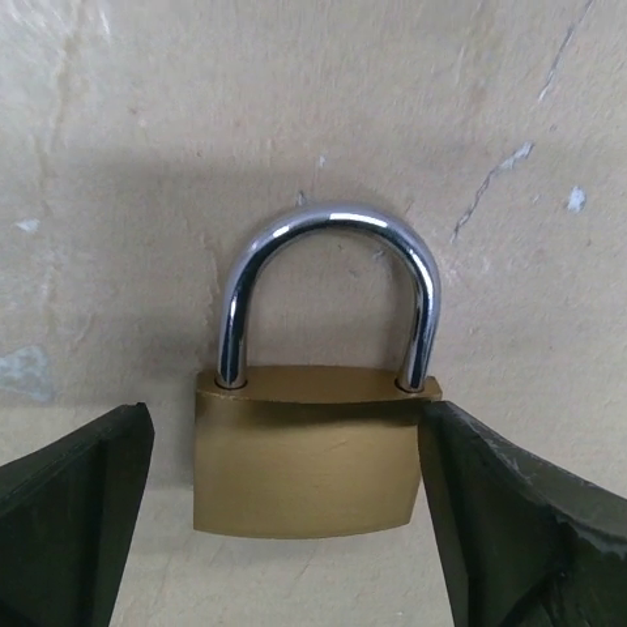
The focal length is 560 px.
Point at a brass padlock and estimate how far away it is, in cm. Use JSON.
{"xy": [306, 457], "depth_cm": 15.7}
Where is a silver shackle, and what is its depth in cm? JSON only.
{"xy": [348, 216], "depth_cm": 13.6}
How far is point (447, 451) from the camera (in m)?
0.127
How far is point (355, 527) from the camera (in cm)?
17.0
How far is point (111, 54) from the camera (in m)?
0.115
